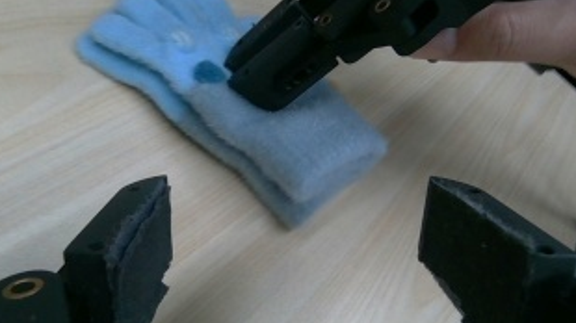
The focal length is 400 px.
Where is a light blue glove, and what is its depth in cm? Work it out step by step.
Location: (309, 145)
Endpoints: (119, 1), (346, 185)
Apparent size = √((346 − 119)² + (185 − 1)²) = 292 px
True size ≈ 12.8 cm
Distance from the camera = focal length × true size / apparent size = 400 × 12.8 / 292 = 17.5 cm
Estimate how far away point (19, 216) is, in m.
0.127
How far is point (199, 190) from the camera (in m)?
0.159
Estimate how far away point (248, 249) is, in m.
0.154
